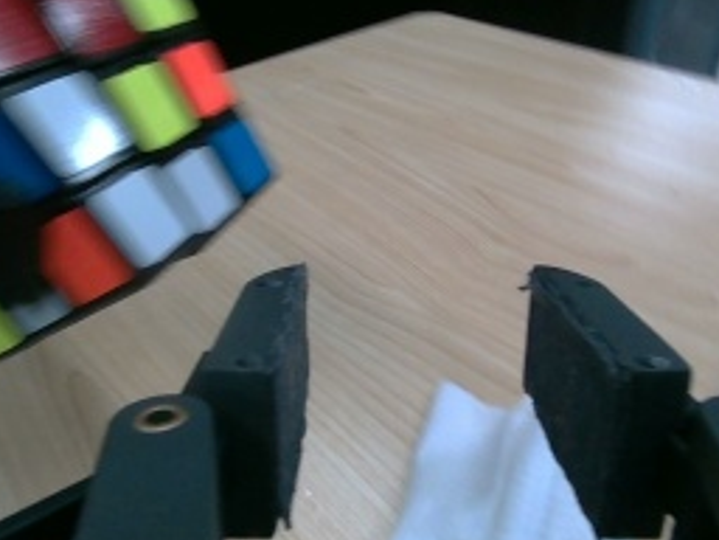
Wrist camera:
Depth comparison between the cube at [57, 111] and the white wipe at [506, 502]: which is farther?

The white wipe.

What's the depth of the surface at [318, 279] in this frame? [centimeters]

About 29.0 cm.

depth from camera for the surface at [57, 257]
[centimeters]

About 10.8 cm.

Depth estimate for the surface at [467, 9], please. [centimeters]

About 140.8 cm.

In three-dimensional space, how far apart are the white wipe at [506, 502] and the cube at [57, 111]? [centimeters]

About 16.6 cm.

Which is farther from the spot the photo was taken from, the surface at [60, 240] or the surface at [636, 206]?

The surface at [636, 206].

distance camera the surface at [352, 442]
[centimeters]

About 21.5 cm.

